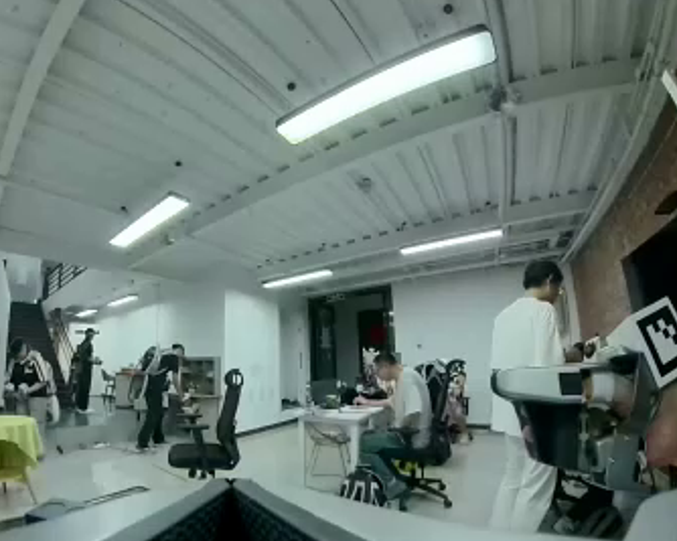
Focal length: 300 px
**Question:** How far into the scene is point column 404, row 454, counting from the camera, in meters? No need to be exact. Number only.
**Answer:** 2.3

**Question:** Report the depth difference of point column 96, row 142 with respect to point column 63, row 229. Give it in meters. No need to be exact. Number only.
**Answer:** -1.0

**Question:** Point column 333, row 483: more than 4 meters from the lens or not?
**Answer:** no

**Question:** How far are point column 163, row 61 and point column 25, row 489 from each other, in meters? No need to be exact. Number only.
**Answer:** 3.5

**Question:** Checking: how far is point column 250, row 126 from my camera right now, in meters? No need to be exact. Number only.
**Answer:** 2.1

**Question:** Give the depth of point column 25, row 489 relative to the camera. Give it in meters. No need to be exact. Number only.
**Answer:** 1.2

